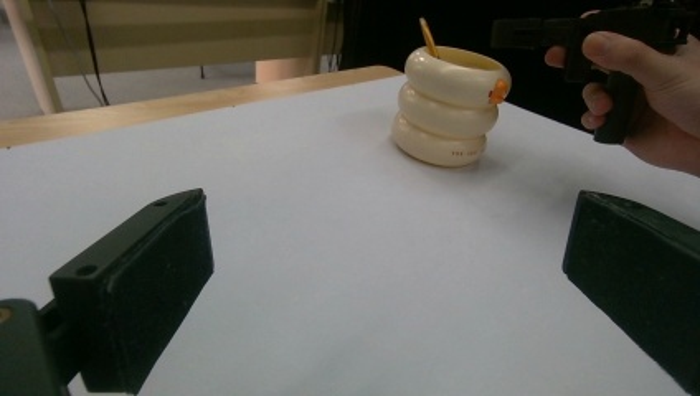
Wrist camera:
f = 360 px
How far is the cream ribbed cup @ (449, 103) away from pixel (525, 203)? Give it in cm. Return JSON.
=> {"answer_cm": 11.9}
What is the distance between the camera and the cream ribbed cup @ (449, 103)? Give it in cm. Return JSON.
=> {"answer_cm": 32.9}
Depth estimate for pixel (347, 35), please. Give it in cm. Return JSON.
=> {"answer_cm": 151.0}
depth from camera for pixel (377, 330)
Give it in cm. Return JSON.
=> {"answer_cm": 20.3}
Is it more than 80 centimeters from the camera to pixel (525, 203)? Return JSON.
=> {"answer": false}
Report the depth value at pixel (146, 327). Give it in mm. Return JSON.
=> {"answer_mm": 67}
